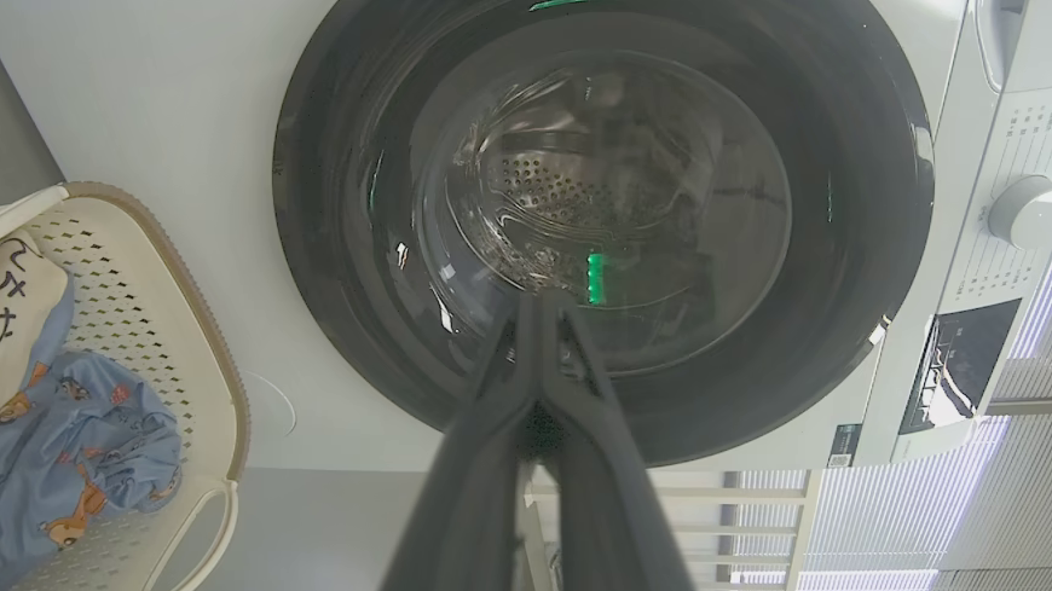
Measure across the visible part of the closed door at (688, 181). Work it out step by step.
Real size ≈ 45.6 cm
Edge pixels: (280, 113), (929, 222)
Apparent size = √((929 − 280)² + (222 − 113)²) = 658 px
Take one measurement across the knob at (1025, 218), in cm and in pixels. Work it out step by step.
Real size ≈ 5.3 cm
Edge pixels: (1011, 243), (1048, 178)
Apparent size = √((1048 − 1011)² + (243 − 178)²) = 75 px
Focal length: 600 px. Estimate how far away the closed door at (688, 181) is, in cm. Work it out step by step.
Depth = focal length × real size ÷ apparent size = 600 × 45.6 ÷ 658 = 41.6 cm
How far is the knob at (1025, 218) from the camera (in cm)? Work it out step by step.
Depth = focal length × real size ÷ apparent size = 600 × 5.3 ÷ 75 = 42.4 cm
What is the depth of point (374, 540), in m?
1.08
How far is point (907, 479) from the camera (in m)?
2.00
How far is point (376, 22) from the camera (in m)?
0.37
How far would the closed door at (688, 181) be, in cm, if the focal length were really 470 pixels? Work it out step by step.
Depth = focal length × real size ÷ apparent size = 470 × 45.6 ÷ 658 = 32.6 cm
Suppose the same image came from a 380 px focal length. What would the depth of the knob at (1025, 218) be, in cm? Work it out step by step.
Depth = focal length × real size ÷ apparent size = 380 × 5.3 ÷ 75 = 26.9 cm
